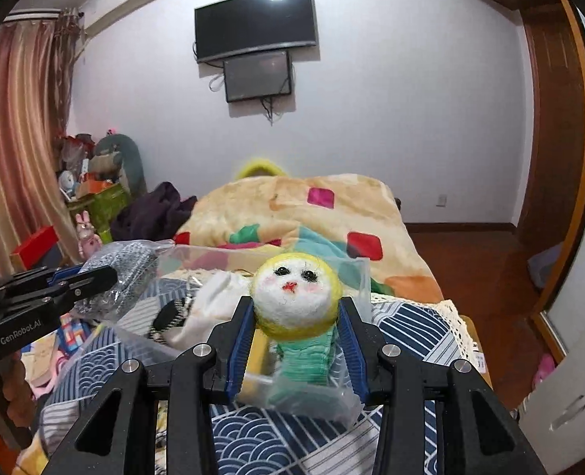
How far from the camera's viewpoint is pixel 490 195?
4.796ft

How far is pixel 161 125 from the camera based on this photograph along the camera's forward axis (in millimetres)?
1408

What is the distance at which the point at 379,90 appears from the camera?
4.058 ft

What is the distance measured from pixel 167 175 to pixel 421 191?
181.0cm

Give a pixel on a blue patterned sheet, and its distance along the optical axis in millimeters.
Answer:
(269, 446), 150 millimeters

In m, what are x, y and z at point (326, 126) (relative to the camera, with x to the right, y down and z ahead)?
(0.206, -0.679, 1.382)

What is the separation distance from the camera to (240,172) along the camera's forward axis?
1.559 metres

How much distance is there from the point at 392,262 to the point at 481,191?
162.7 cm

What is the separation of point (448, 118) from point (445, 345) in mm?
1640

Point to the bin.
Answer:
(357, 283)

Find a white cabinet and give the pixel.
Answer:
[571, 391]

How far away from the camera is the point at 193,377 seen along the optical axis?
0.198 feet

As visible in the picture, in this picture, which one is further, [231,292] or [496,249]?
[496,249]

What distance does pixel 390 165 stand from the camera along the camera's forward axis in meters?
1.466

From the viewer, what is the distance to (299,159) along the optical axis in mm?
1498

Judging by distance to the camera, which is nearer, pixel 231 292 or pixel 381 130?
pixel 231 292

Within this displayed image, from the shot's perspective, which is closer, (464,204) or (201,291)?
(201,291)

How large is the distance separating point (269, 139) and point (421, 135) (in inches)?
38.71

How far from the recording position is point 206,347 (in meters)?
0.075

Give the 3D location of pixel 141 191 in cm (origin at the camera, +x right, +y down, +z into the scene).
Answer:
(-112.2, -35.4, 156.1)
